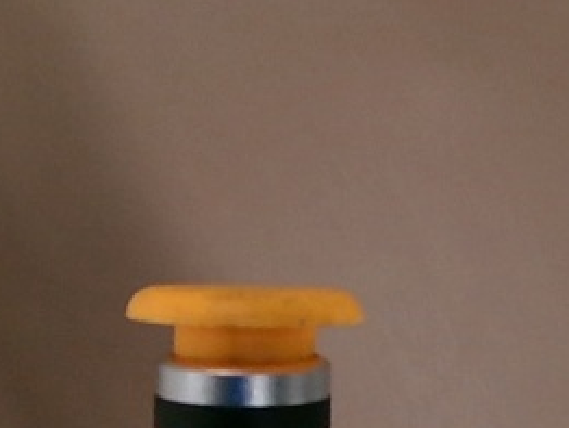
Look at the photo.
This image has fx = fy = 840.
Check whether the distance from the camera to point (x=183, y=333) exceeds 20 cm. Reply YES or NO.
NO

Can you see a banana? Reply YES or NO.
NO

Compute the depth of point (x=1, y=192) in camera coordinates.
Around 44.0 cm

In this picture, how far from the camera is the button at (x=239, y=407)?
Around 13.4 cm

